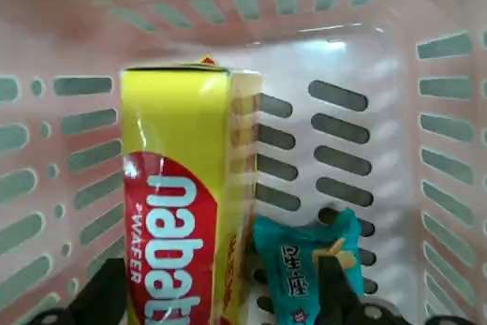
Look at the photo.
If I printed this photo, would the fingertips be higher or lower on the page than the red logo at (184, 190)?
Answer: Lower
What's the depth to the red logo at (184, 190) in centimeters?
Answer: 11.8
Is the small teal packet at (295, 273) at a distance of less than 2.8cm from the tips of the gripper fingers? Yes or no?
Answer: No
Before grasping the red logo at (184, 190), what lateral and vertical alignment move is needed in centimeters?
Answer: left: 1.1 / up: 4.1
